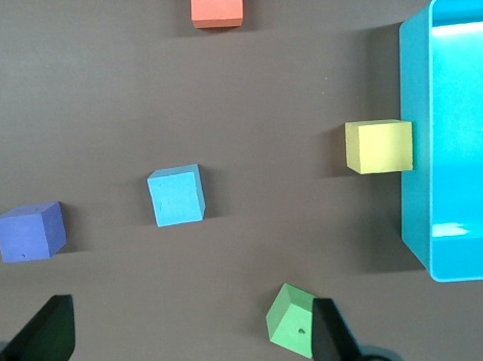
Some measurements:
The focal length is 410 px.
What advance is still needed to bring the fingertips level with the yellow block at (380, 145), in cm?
32.3 cm
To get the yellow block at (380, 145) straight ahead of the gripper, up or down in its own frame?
Up
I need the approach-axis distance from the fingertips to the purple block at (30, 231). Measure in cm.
34.0 cm
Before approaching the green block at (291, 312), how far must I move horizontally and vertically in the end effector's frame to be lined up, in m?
0.102 m to the right, 0.177 m down
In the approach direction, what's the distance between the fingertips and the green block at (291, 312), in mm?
337 mm
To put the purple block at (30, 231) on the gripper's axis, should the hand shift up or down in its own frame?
Down
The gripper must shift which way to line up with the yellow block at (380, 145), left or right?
Right
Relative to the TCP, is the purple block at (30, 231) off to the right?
No
